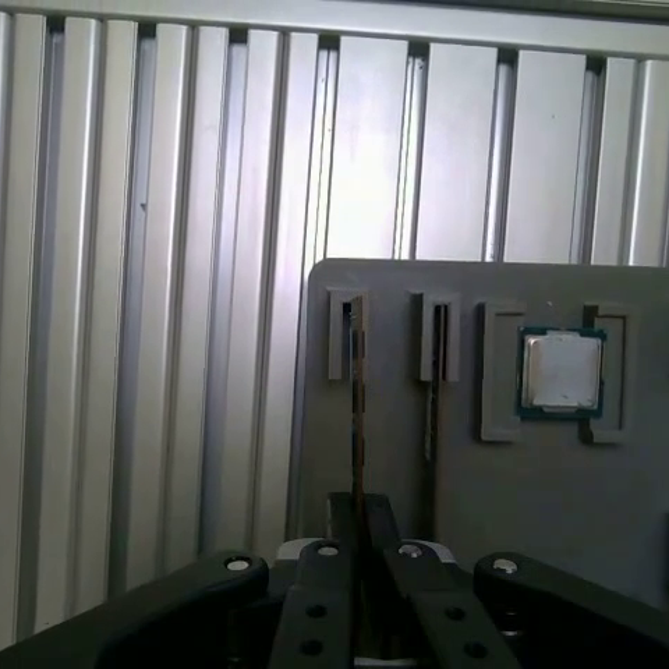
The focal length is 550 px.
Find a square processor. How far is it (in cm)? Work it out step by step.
Position in the image: (562, 383)
Edge pixels: (560, 417), (562, 330)
Span in pixels = √((562 - 560)² + (417 - 330)²) = 87 px
Real span ≈ 3.6 cm
Depth = focal length · real span / span in pixels = 550 · 3.6 / 87 = 22.8 cm
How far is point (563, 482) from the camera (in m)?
0.236
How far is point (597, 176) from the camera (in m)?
0.237
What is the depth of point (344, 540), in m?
0.128
